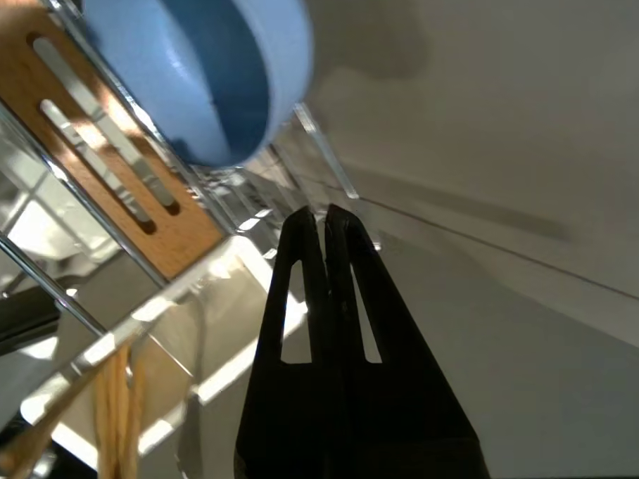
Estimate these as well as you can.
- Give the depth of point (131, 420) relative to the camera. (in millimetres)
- approximately 281 mm
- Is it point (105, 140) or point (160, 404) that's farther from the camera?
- point (160, 404)
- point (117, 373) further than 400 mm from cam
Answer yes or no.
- no
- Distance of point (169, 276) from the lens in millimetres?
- approximately 264 mm
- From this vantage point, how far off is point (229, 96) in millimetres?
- approximately 272 mm
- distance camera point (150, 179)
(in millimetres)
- approximately 252 mm
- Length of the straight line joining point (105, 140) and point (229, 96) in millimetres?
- approximately 77 mm
